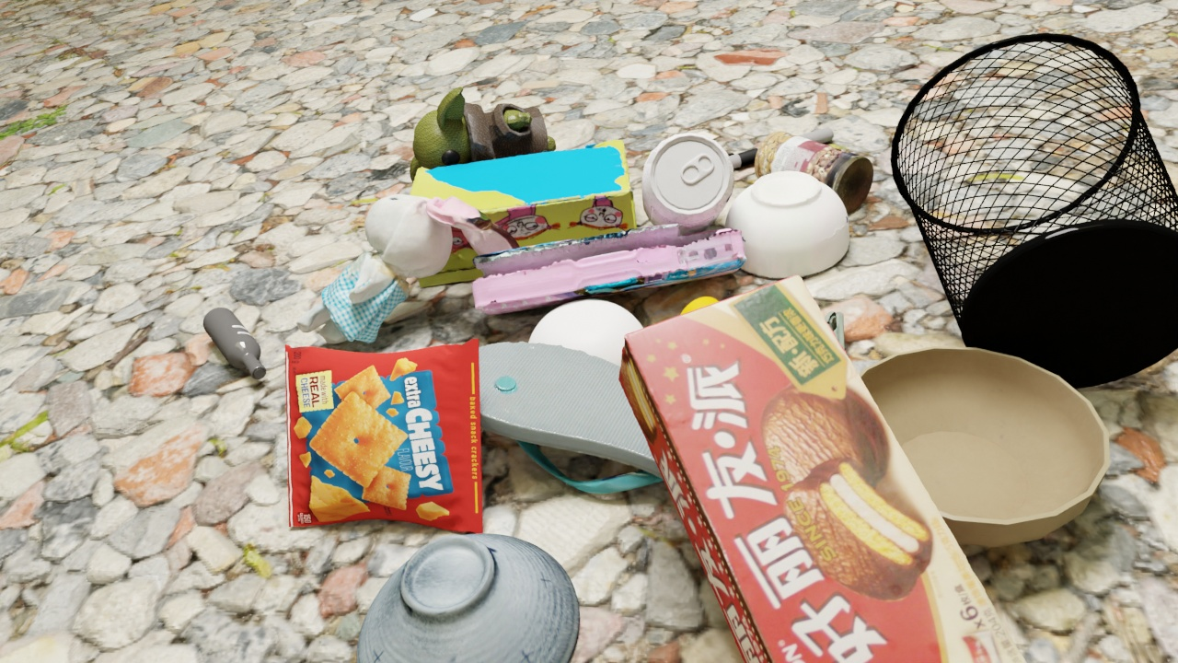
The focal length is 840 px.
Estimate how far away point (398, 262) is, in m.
0.701
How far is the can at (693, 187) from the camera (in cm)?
76.3
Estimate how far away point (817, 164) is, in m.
0.804
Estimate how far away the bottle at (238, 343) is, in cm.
76.4
